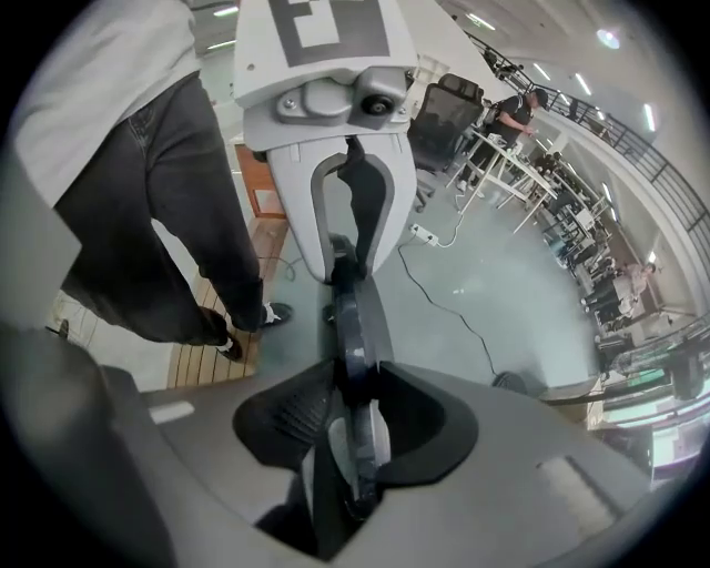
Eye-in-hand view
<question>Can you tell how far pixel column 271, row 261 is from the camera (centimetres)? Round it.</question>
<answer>99 cm.</answer>
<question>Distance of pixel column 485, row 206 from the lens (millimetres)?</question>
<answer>1783 mm.</answer>
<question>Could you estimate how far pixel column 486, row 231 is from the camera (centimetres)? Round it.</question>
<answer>150 cm.</answer>
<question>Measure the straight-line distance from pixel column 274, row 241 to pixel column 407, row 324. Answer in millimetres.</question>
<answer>1000 mm.</answer>
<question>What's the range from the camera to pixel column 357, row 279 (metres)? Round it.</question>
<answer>0.12 m.</answer>
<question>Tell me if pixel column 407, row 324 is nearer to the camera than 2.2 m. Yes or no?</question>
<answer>Yes.</answer>
